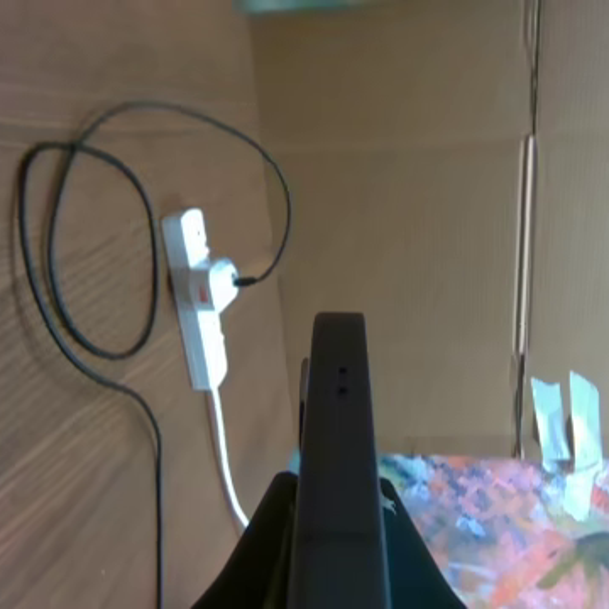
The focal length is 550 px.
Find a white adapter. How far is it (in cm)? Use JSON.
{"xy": [202, 278], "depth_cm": 58.1}
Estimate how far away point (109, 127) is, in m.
0.482
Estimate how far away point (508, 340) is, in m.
0.998
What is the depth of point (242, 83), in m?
0.839
